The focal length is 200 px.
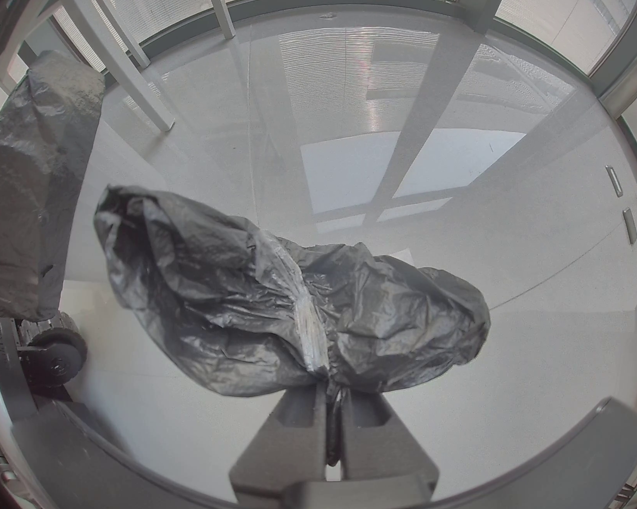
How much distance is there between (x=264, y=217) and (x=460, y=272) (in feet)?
0.83

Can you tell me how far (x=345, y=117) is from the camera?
26.6 centimetres

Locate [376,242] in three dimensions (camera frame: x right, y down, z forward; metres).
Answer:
(0.068, -0.014, 0.228)

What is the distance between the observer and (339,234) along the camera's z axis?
234 millimetres

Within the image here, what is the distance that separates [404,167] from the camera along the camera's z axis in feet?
0.79

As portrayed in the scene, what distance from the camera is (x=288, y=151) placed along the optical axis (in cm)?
26.2

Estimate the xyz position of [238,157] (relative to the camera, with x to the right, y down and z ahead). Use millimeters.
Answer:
(-121, -143, 270)

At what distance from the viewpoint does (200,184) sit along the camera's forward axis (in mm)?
268

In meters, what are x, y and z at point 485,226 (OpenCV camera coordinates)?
(0.225, -0.036, 0.217)

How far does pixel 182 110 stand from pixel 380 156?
0.39 m

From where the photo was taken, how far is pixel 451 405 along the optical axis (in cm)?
18.2

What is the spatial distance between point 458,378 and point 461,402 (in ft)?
0.12

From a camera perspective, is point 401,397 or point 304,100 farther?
point 304,100

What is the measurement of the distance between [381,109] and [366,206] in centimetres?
18.2

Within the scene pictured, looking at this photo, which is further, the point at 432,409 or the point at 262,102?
the point at 262,102

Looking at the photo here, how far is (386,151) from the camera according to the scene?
0.817 ft

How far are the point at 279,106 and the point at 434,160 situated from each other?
0.854 ft

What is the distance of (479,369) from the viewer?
0.19m

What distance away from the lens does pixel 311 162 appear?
0.836 ft

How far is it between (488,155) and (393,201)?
0.20 m

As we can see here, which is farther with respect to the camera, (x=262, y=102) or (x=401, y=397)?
(x=262, y=102)
